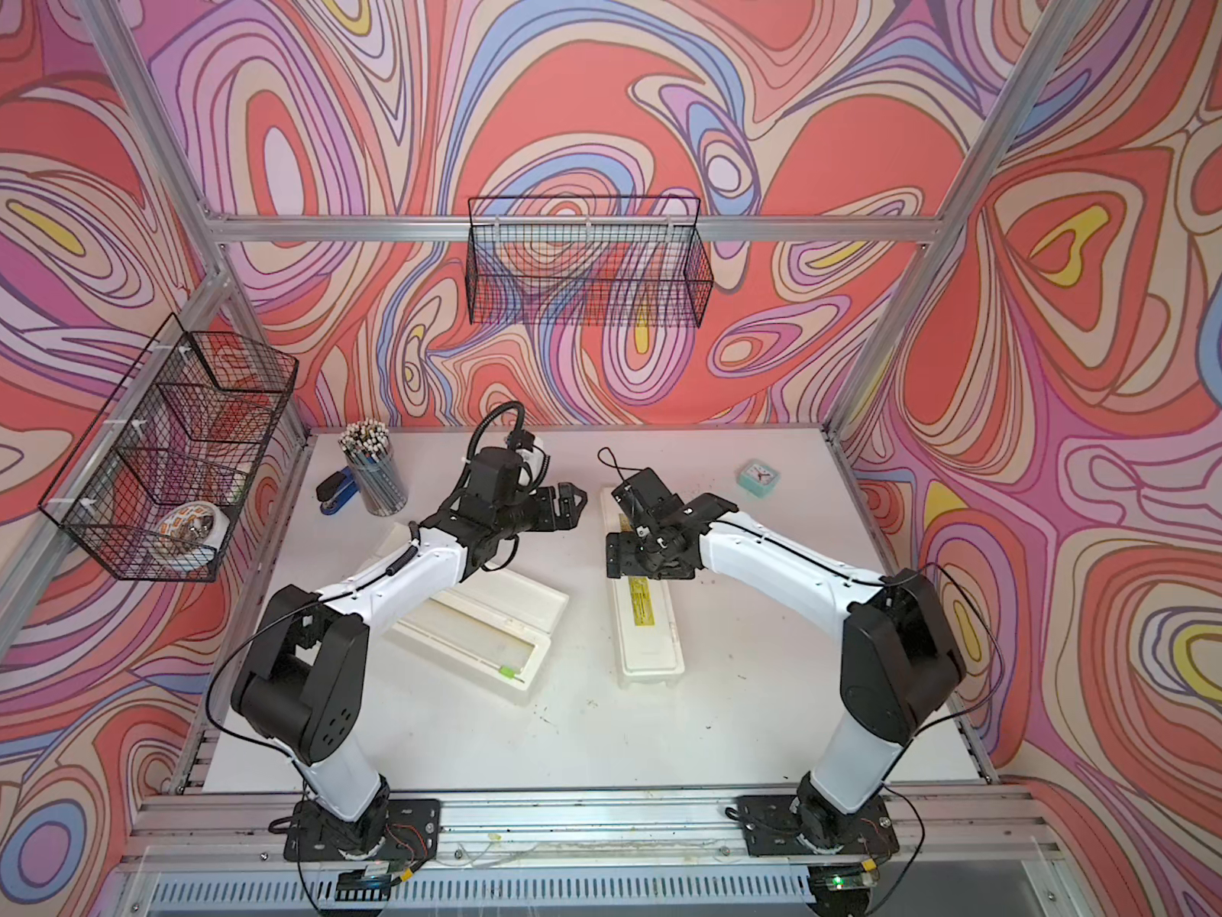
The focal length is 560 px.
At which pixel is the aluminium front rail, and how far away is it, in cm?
(596, 857), 73.6 cm
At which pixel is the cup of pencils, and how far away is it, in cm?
(367, 444), 95.3 cm
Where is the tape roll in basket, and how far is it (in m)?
(192, 523), 0.743 m
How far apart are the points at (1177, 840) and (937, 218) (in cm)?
86.5
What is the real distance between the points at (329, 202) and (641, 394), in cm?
68.6
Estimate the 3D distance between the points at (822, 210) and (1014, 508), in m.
0.542
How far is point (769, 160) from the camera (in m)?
0.861
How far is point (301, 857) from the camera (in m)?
0.725
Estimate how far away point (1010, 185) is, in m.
0.805
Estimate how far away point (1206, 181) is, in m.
0.567
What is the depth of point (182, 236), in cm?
87.4
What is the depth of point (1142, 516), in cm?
61.8
